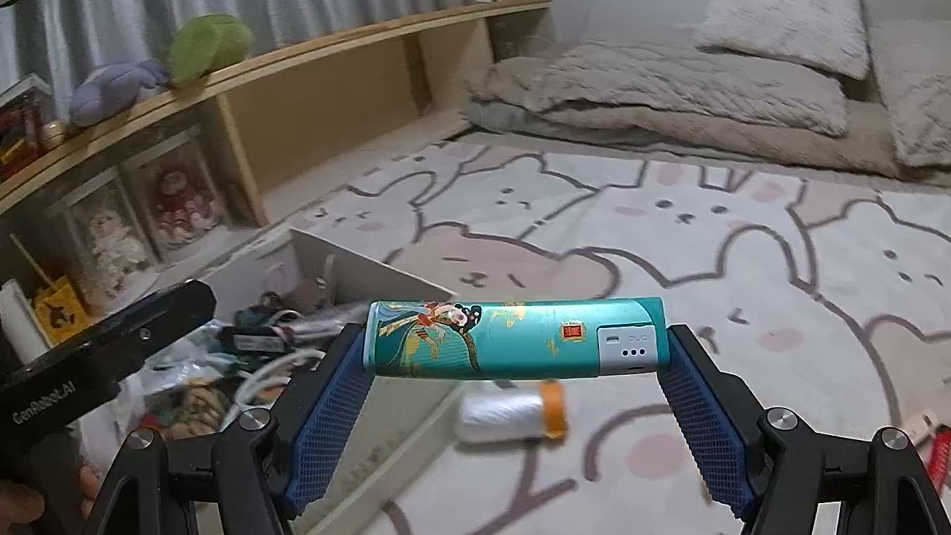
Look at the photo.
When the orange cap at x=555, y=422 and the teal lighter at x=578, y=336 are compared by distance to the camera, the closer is the teal lighter.
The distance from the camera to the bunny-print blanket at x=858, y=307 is 34.2cm.
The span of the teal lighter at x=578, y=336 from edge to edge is 1.9cm.
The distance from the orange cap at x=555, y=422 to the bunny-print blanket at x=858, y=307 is 33.0cm.
